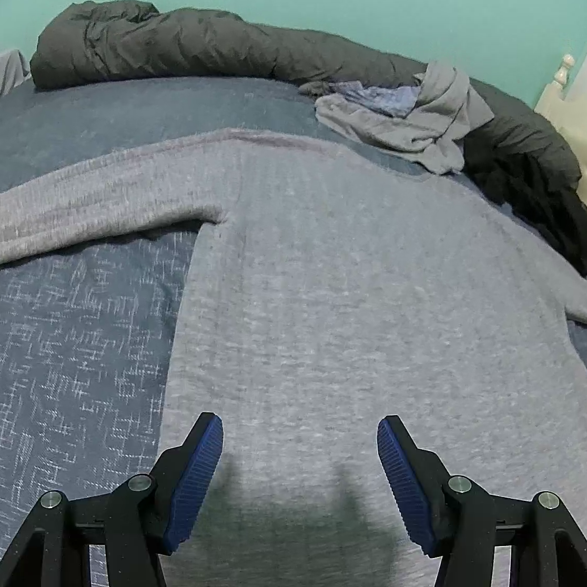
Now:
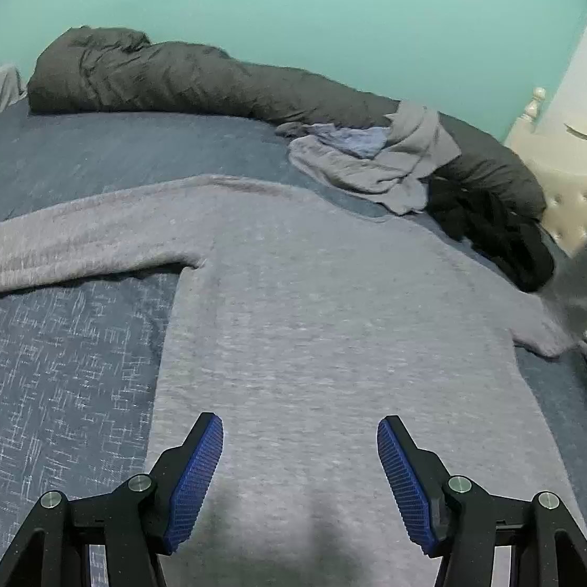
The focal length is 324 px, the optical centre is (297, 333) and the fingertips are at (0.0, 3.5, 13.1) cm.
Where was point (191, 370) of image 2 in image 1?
[211, 344]
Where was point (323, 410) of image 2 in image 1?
[374, 390]
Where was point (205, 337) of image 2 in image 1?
[229, 304]
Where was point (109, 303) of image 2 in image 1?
[113, 268]
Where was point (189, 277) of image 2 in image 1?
[209, 234]
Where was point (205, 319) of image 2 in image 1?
[229, 282]
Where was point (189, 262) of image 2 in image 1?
[209, 217]
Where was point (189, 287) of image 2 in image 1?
[209, 245]
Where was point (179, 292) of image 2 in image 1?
[197, 251]
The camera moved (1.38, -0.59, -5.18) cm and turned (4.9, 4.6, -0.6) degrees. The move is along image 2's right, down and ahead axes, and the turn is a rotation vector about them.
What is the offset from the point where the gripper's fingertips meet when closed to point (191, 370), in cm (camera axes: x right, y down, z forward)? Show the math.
In image 1: (211, 344)
Lens distortion: small
Without the rotation = (211, 344) rotated by (-4.9, -4.6, 0.6) degrees = (182, 371)
Parallax in x = 182 - 191 = -9 px, too small to triangulate
Depth by eye ~ 25.4 cm
Right of the camera ~ -8.7 cm
Down from the camera ~ 3.0 cm
From the fingertips = (right, down, depth) - fingertips = (-8.7, 3.0, 25.4) - (0.0, 3.5, 13.1) = (-8.7, -0.5, 12.3) cm
Between the fingers? no
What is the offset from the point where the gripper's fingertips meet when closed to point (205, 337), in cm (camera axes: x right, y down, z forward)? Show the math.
In image 1: (229, 304)
Lens distortion: small
Without the rotation = (229, 304) rotated by (-4.9, -4.6, 0.6) degrees = (202, 331)
Parallax in y = 331 - 337 = -6 px, too small to triangulate
Depth by eye ~ 27.9 cm
Right of the camera ~ -8.1 cm
Down from the camera ~ 0.4 cm
From the fingertips = (right, down, depth) - fingertips = (-8.1, 0.4, 27.9) - (0.0, 3.5, 13.1) = (-8.1, -3.1, 14.8) cm
Between the fingers? no
